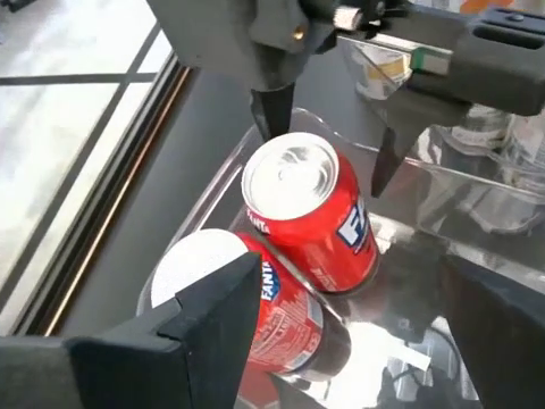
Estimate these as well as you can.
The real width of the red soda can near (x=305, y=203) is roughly 2.2 in.
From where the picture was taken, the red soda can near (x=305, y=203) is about 7.1 in away.
